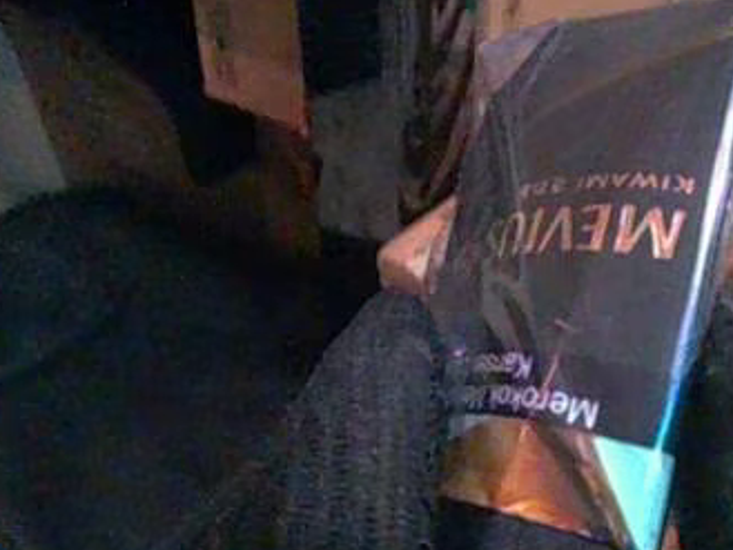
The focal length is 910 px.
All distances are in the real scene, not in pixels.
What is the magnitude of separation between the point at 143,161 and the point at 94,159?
0.425ft

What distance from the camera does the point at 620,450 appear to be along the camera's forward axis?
0.267 feet

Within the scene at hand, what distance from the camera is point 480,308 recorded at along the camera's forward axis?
0.098m

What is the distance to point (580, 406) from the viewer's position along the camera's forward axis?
0.277 ft

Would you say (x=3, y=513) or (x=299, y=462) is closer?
(x=299, y=462)

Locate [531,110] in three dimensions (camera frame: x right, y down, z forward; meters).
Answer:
(0.020, -0.020, 0.108)

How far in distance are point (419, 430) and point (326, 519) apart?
0.014 metres

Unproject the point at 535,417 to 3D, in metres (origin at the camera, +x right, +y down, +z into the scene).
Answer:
(0.016, 0.014, 0.087)

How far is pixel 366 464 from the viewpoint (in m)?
0.069

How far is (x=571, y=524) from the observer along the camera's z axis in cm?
8.2

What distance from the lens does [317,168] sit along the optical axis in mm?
578

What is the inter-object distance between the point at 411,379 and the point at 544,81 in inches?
1.79

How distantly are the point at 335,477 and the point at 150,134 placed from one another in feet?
2.681

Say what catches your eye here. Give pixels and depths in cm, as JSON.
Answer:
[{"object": "dark cigarette pack", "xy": [609, 259], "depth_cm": 8.9}]

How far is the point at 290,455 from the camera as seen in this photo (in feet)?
0.238

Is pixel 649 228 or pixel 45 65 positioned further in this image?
pixel 45 65

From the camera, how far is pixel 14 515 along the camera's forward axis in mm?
655

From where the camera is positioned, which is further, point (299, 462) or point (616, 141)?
point (616, 141)
